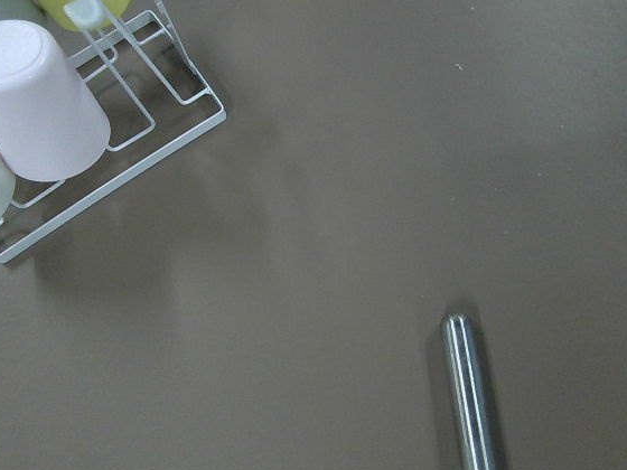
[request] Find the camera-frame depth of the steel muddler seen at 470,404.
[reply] 37.4 centimeters
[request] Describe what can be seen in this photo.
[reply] A white wire rack in the upper left holds an upside-down white cup, with parts of other pale and yellow-green items beside it. A shiny, round-ended metal rod extends into view from the bottom edge, right of centre. Most of the space between them is empty.
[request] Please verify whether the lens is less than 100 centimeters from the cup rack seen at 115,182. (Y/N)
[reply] Y
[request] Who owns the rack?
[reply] The photo can't tell.
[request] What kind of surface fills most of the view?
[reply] It is a plain, smooth, grey-brown surface.
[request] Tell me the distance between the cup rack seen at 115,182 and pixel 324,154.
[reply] 17.6 centimeters
